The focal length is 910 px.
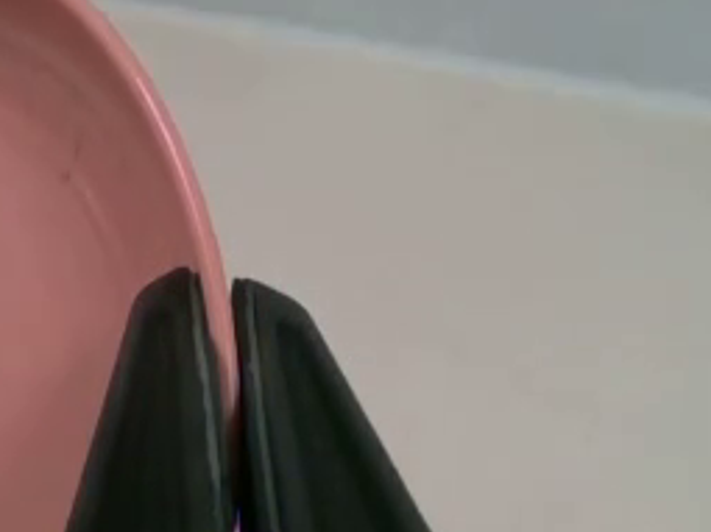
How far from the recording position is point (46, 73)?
0.474 ft

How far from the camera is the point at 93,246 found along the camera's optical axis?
0.464 ft

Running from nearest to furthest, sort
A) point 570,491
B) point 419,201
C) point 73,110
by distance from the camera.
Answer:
1. point 73,110
2. point 570,491
3. point 419,201

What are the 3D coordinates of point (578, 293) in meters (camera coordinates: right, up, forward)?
(0.126, -0.018, 0.580)

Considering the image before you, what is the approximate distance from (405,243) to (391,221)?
0.070ft

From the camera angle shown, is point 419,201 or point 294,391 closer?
point 294,391

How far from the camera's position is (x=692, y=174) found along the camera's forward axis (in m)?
0.66

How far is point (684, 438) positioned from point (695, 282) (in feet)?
0.39

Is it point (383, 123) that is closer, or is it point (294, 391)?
point (294, 391)

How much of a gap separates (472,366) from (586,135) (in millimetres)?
229

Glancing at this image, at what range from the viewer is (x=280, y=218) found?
0.59 m

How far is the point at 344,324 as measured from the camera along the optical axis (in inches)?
20.87

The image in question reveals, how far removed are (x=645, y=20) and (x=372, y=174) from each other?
0.20 metres

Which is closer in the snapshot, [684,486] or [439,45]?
[684,486]

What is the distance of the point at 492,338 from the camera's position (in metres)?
0.54

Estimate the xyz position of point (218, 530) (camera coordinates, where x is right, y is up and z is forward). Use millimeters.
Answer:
(-13, -25, 85)

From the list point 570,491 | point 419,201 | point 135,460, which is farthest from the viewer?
point 419,201

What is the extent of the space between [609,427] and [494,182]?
7.69 inches

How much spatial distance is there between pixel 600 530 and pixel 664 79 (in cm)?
34.6

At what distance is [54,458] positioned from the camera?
0.14 m

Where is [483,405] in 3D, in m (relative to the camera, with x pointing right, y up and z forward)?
(0.064, -0.074, 0.501)

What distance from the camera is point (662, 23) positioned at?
653 millimetres

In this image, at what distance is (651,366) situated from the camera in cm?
54.3
